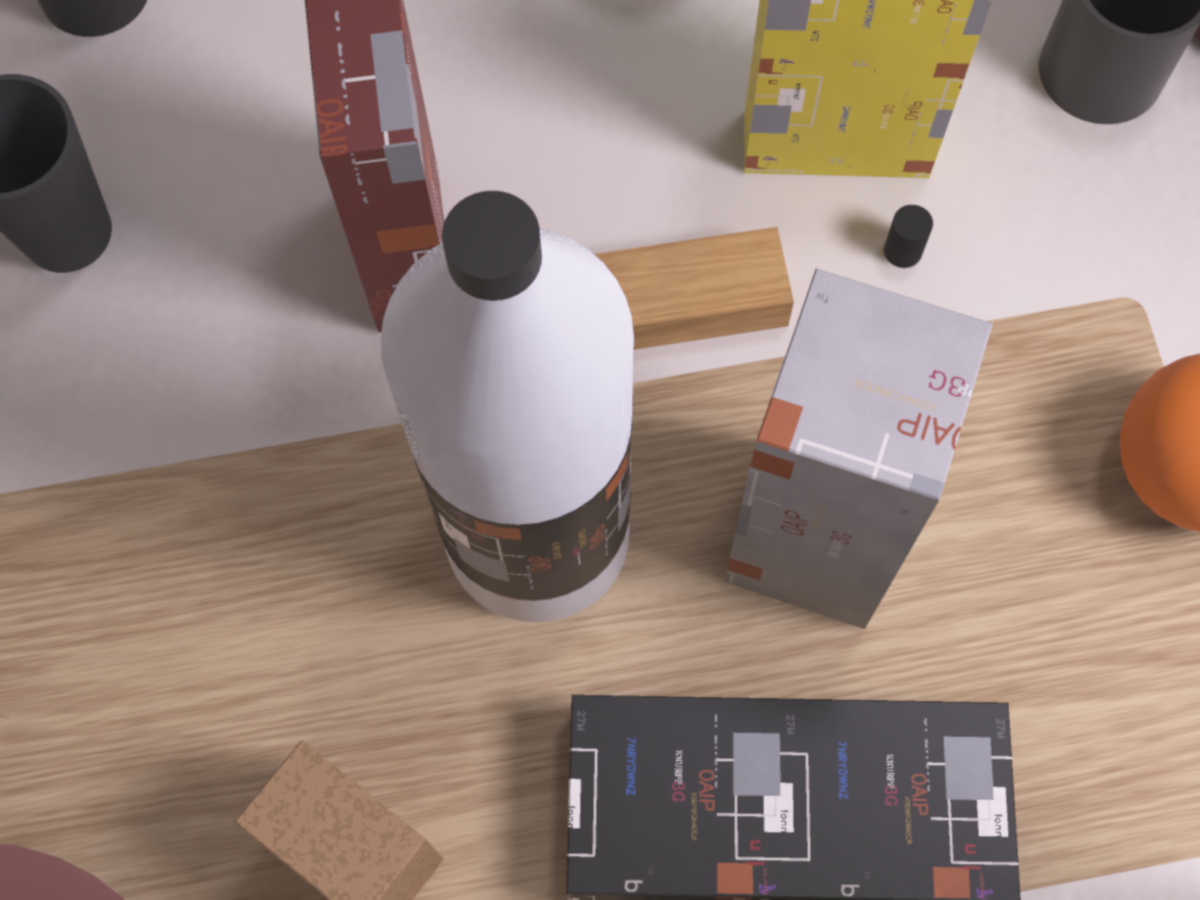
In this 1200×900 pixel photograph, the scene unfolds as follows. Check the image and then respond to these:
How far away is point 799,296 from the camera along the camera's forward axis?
2.775ft

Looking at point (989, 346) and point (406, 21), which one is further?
point (989, 346)

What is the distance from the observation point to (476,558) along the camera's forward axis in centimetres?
70.8

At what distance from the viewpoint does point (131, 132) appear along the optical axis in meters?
0.88

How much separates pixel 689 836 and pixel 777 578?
12.2 centimetres

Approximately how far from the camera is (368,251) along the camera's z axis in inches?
29.85

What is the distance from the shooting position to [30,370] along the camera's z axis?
0.84 metres

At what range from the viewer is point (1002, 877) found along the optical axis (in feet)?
2.34

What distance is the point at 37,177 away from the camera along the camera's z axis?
0.85m

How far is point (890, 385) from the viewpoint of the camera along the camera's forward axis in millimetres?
618

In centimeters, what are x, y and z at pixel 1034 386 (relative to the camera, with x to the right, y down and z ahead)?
(21.3, -3.1, 82.8)

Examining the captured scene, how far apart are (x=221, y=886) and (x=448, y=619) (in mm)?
156

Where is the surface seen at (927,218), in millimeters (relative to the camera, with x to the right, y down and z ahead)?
(160, -113, 825)

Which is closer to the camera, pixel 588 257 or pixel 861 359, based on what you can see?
pixel 588 257

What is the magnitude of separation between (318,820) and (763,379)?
0.31m

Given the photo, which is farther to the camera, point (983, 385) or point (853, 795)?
point (983, 385)

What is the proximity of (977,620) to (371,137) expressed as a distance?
35.6cm
